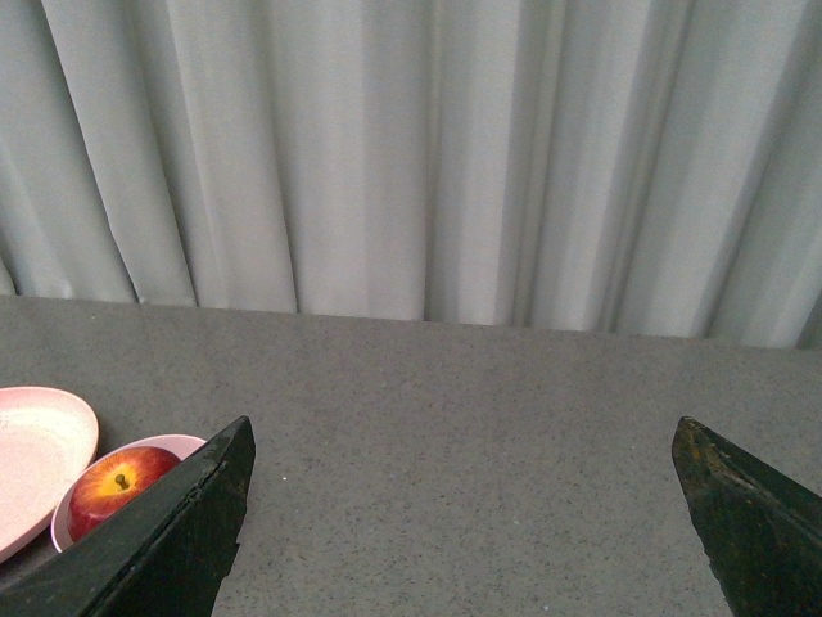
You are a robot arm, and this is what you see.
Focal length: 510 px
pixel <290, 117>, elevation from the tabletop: 26 cm.
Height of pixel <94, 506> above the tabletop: 7 cm.
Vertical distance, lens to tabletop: 37 cm.
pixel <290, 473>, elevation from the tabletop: 0 cm.
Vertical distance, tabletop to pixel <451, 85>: 30 cm.
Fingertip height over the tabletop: 29 cm.
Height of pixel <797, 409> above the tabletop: 0 cm.
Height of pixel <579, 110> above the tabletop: 27 cm.
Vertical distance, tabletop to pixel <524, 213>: 15 cm.
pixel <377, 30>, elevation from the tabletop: 35 cm.
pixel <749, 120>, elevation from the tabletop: 27 cm.
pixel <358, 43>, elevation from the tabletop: 34 cm.
